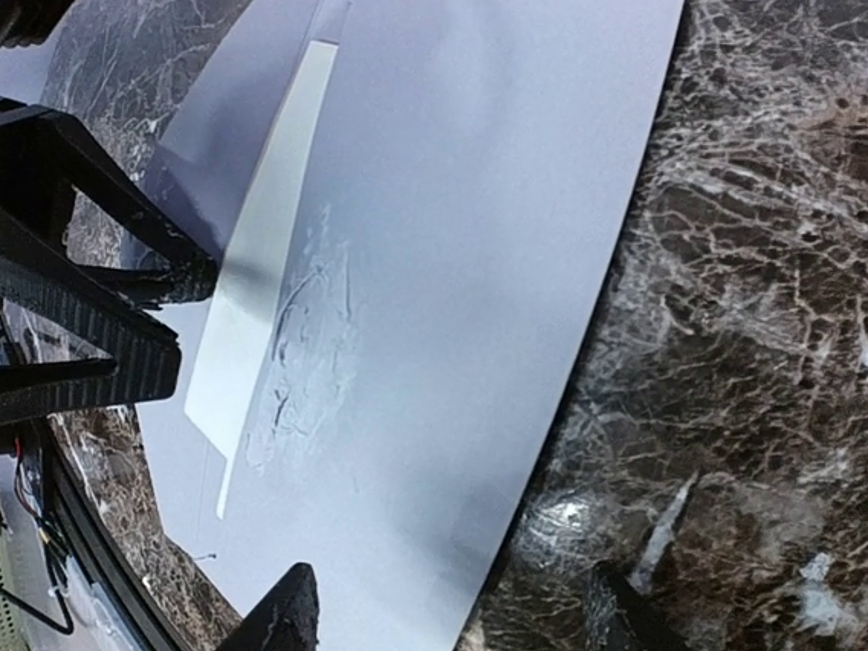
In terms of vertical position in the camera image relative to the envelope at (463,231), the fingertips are further down.
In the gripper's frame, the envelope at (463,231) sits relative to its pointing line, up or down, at 5.7 centimeters up.
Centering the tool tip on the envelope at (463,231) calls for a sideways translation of 0.3 centimeters right.
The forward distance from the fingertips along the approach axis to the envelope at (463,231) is 4.9 centimeters.
